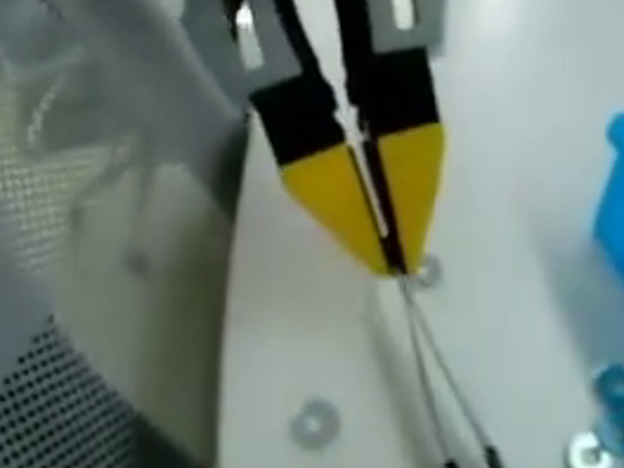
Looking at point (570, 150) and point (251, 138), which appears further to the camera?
point (251, 138)

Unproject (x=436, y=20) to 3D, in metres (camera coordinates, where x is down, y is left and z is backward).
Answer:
(-0.061, -0.033, -0.131)

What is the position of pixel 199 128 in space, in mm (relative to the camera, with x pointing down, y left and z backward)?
(-52, 58, -248)

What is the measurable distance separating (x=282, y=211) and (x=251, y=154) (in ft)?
0.152

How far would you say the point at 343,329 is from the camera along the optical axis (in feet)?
0.578

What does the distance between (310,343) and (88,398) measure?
89 millimetres

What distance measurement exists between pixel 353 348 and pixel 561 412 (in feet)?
0.242

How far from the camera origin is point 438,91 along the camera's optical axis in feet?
0.901

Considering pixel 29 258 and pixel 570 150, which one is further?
pixel 570 150

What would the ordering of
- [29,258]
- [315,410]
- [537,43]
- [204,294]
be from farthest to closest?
[537,43]
[204,294]
[29,258]
[315,410]

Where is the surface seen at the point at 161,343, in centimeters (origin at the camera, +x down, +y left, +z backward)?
(4.3, 6.2, -19.4)

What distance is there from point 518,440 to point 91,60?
22.8cm

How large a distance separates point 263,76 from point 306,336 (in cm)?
9.0

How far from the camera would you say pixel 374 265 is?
0.156m

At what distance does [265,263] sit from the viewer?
202mm

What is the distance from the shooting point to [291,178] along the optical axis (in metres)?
0.144

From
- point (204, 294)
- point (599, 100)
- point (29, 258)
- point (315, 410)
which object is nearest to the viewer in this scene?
point (315, 410)

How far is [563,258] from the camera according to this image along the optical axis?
0.183 metres

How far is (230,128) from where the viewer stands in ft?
0.846

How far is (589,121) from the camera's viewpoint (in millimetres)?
244

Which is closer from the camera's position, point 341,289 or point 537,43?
point 341,289

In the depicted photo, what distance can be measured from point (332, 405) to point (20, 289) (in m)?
0.126

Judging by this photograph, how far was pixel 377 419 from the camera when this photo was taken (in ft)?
0.496
